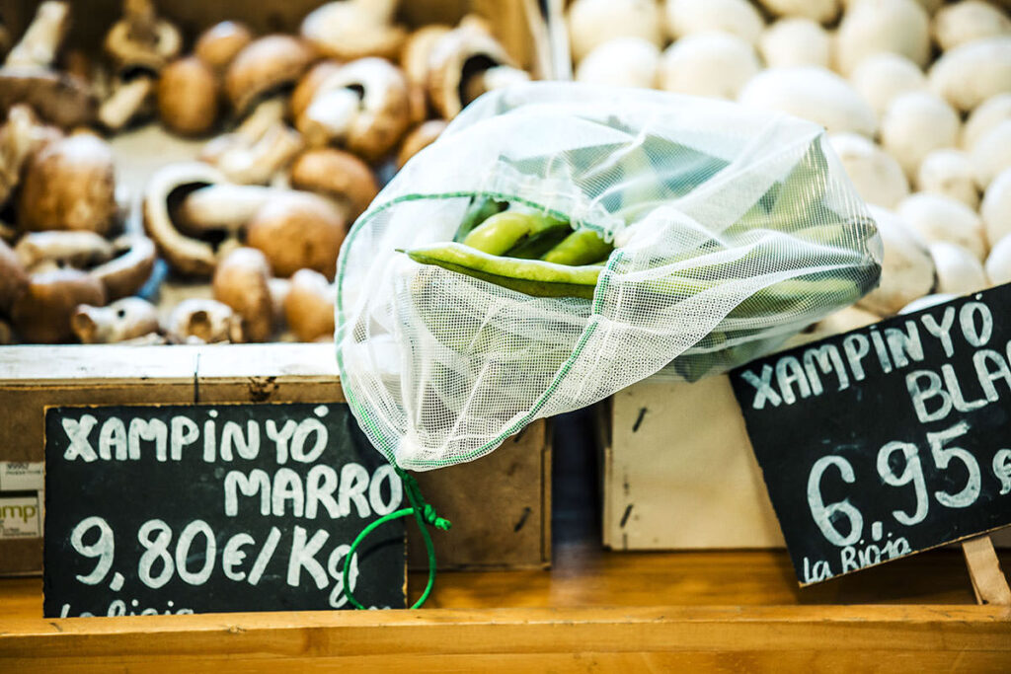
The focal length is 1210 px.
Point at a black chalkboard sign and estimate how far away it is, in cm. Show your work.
Location: (216, 509)
Edge pixels: (46, 506), (402, 521)
Span in pixels = √((402 − 46)² + (521 − 506)²) = 356 px
Physical span ≈ 14.0 cm
Distance = focal length × physical span ÷ span in pixels = 1210 × 14.0 ÷ 356 = 47.6 cm
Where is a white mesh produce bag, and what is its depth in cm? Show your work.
Location: (657, 297)
Edge pixels: (337, 345), (846, 180)
Span in pixels = √((846 − 337)² + (345 − 180)²) = 535 px
Physical span ≈ 20.2 cm
Distance = focal length × physical span ÷ span in pixels = 1210 × 20.2 ÷ 535 = 45.7 cm
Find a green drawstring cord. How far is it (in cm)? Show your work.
Location: (423, 524)
Edge pixels: (358, 607), (424, 498)
Span in pixels = √((424 − 358)² + (607 − 498)²) = 127 px
Physical span ≈ 5.0 cm
Distance = focal length × physical span ÷ span in pixels = 1210 × 5.0 ÷ 127 = 47.6 cm
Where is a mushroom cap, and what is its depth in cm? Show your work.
Location: (164, 220)
Edge pixels: (173, 164), (184, 274)
Span in pixels = √((184 − 173)² + (274 − 164)²) = 111 px
Physical span ≈ 5.9 cm
Distance = focal length × physical span ÷ span in pixels = 1210 × 5.9 ÷ 111 = 64.3 cm
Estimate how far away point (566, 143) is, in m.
0.471
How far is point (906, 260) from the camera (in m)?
0.537
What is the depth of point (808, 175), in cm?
48.0
